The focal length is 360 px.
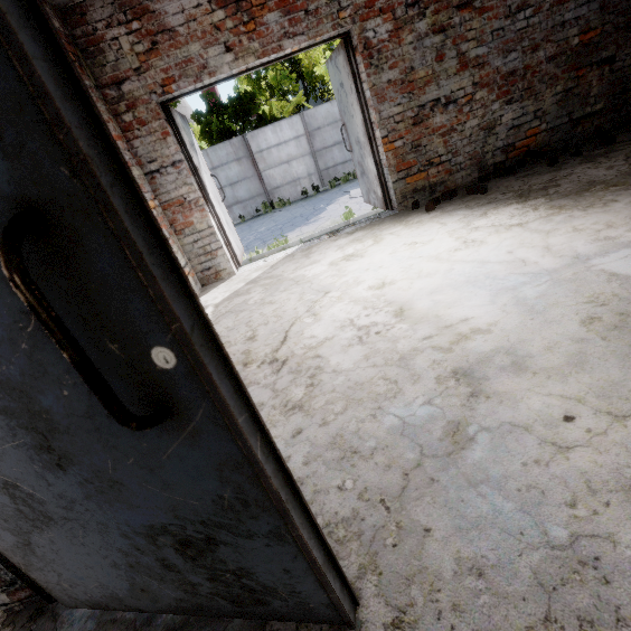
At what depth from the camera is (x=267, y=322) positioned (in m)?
3.13

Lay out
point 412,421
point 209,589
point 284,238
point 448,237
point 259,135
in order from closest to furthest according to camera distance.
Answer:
point 209,589, point 412,421, point 448,237, point 284,238, point 259,135

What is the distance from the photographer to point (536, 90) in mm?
4575

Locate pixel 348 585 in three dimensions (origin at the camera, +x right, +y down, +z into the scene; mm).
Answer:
(95, 776, 1043)

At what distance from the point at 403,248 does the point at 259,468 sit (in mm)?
3177

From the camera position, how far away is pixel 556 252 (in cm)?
252

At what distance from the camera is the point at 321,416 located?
1.87 metres

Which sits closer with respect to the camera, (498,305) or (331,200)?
(498,305)

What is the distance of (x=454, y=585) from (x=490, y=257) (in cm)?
233

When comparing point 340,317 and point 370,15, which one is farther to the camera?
point 370,15

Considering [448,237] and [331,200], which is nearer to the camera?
[448,237]

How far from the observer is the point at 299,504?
0.88 meters

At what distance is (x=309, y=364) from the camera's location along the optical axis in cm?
234

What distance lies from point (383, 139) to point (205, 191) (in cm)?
241

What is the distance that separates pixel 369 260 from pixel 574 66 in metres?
3.90

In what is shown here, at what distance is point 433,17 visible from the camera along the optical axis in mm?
4088

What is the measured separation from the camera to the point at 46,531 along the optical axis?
111cm

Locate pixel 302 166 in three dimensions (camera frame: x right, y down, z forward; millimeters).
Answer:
(-659, -7605, 18061)

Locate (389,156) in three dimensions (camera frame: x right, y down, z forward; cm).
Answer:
(96, -207, 462)

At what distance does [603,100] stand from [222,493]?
6541 millimetres

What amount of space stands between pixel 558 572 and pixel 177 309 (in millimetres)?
1222

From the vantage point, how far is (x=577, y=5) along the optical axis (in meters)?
4.27

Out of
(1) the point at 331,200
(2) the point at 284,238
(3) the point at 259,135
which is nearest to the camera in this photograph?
(2) the point at 284,238
